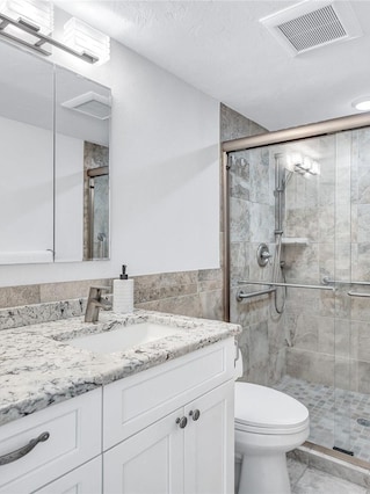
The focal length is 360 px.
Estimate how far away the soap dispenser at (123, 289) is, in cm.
158.7
